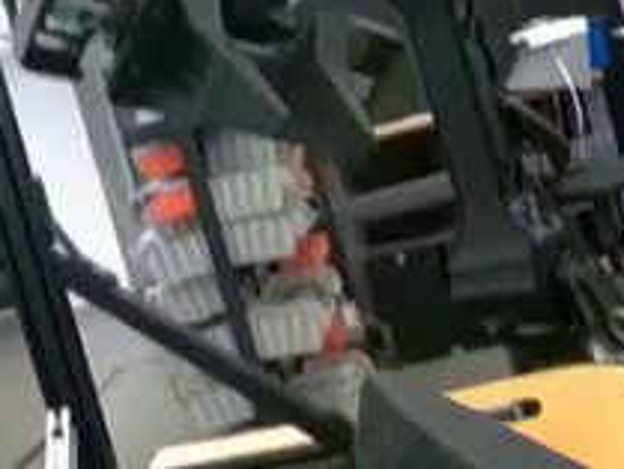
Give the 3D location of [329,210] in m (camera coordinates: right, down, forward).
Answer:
(0.037, -0.076, 3.186)

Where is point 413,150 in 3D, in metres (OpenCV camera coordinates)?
(0.326, -0.292, 3.555)

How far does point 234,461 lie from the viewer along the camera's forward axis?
75.2cm

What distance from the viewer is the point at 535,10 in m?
3.626

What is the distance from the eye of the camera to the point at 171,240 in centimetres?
241.7

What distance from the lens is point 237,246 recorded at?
7.980 feet

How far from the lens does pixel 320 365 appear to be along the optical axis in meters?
2.692

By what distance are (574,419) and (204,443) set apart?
377mm

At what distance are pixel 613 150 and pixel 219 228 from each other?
1.618 metres

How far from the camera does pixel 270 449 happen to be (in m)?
0.772

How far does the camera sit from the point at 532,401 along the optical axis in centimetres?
60.7

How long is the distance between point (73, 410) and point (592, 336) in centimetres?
36.9

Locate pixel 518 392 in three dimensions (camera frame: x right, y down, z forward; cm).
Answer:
(11.6, 9.4, 61.5)

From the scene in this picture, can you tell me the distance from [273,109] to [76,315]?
0.427 meters

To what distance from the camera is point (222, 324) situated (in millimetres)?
2467

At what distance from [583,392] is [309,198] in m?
1.975

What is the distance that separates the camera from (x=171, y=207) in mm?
2413
